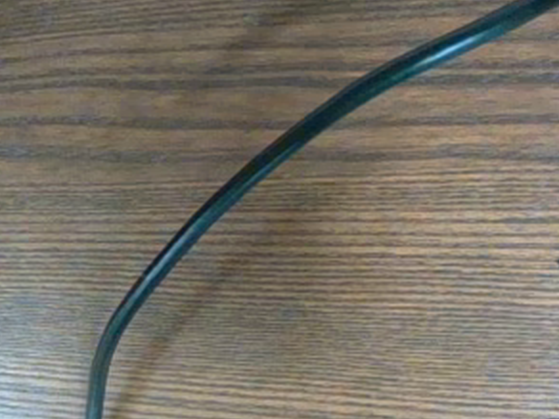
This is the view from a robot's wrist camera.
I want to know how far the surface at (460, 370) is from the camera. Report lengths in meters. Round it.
about 0.16 m
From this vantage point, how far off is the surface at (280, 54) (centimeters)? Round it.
about 17 cm
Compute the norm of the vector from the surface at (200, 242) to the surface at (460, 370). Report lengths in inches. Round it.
about 3 in
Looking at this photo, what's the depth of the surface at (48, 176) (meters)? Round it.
about 0.19 m
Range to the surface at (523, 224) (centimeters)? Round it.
about 16 cm
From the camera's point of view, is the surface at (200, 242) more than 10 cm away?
yes
